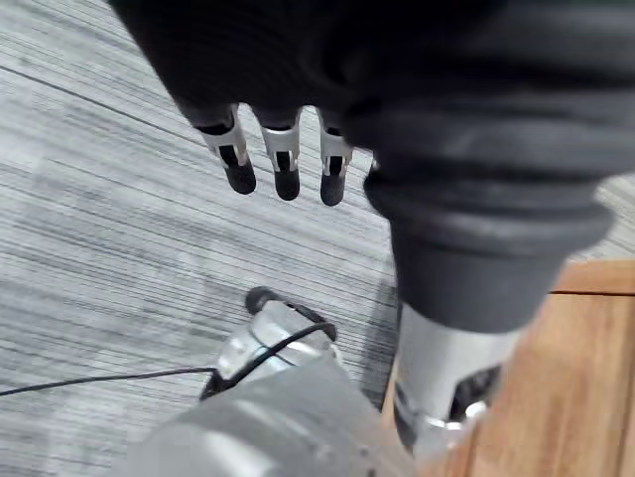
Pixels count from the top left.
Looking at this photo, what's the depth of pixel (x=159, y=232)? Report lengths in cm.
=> 50.8 cm.
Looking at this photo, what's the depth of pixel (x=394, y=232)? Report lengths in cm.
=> 6.5 cm.
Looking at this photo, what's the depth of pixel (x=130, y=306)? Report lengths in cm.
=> 49.0 cm.
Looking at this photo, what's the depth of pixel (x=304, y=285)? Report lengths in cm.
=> 57.7 cm.
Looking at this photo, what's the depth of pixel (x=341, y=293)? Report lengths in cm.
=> 60.0 cm.
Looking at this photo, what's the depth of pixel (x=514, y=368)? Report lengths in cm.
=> 33.5 cm.
